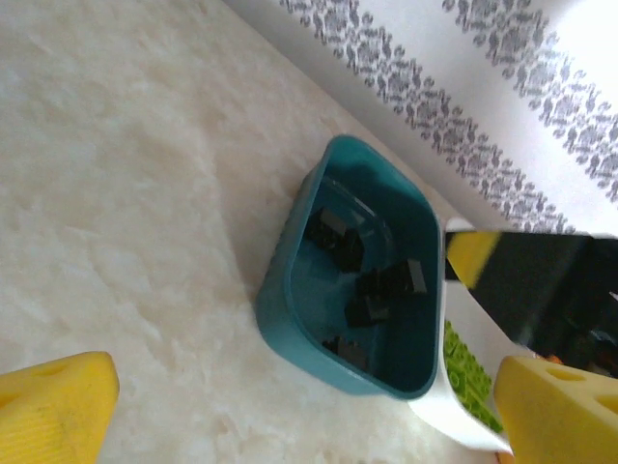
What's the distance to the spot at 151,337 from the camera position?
~258 millimeters
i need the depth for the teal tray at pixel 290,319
~255 millimeters
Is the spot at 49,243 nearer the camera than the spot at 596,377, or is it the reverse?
the spot at 596,377
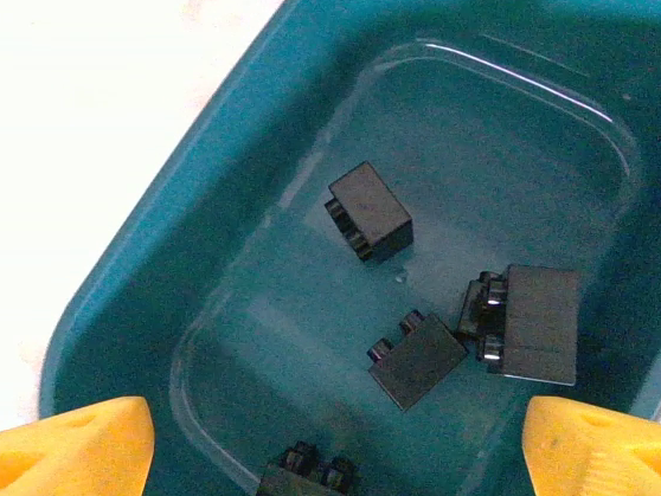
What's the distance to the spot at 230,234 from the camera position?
~209 millimeters
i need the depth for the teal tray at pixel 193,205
~179 millimeters
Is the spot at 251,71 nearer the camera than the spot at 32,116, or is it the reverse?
the spot at 251,71
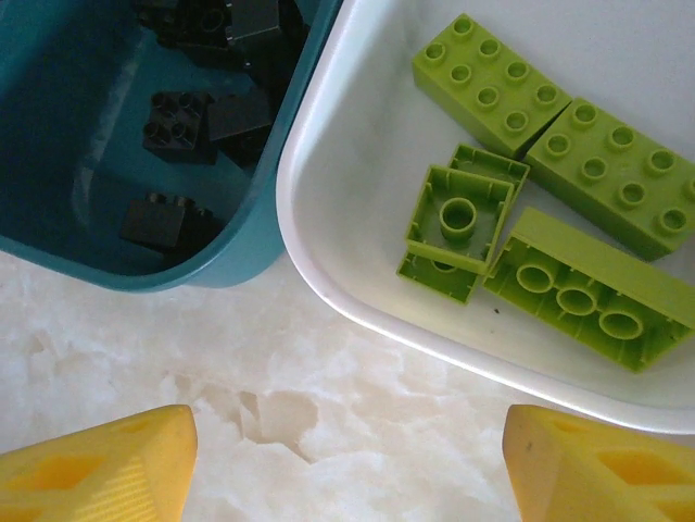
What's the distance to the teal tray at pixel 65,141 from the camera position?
~233 millimeters
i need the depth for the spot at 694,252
~164 millimeters
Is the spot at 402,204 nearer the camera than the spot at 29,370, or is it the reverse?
the spot at 402,204
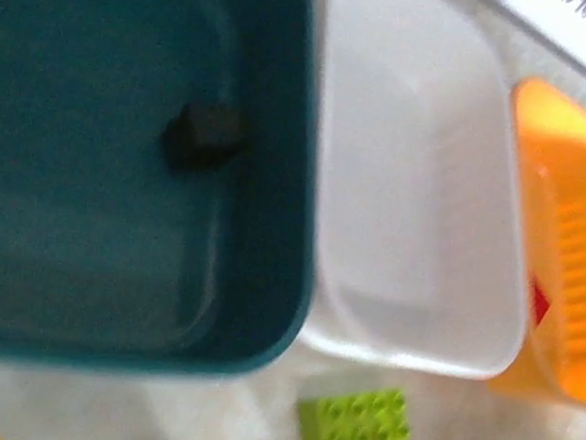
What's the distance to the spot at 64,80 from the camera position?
~278 millimeters
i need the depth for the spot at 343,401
~298 millimeters
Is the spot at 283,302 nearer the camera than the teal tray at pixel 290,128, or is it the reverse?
the spot at 283,302
